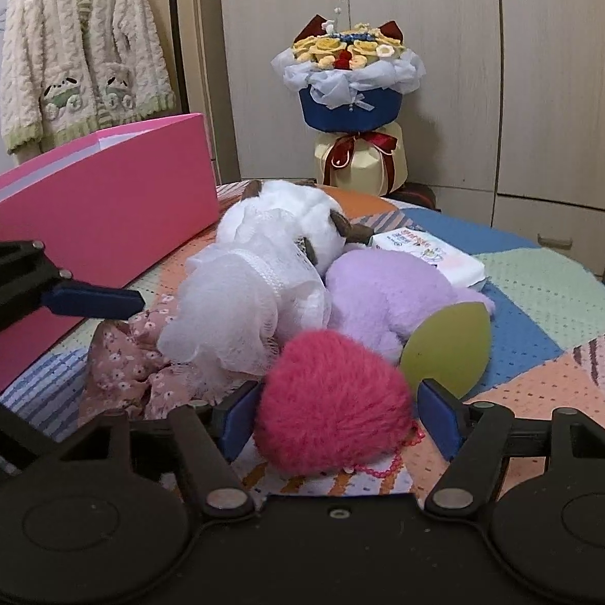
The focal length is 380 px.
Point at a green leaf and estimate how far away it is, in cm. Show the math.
Location: (447, 345)
Edges: (407, 339), (490, 354)
Apparent size = √((490 − 407)² + (354 − 339)²) = 84 px
Real size ≈ 3.9 cm
Depth = focal length × real size ÷ apparent size = 380 × 3.9 ÷ 84 = 17.6 cm
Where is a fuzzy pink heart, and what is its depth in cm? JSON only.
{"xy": [334, 417], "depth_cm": 13.0}
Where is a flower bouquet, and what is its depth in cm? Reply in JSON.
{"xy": [354, 109], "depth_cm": 62.0}
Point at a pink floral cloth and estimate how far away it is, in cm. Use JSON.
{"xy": [129, 366], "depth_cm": 17.1}
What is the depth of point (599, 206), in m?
0.771
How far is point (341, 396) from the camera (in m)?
0.132
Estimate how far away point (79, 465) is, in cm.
5.7
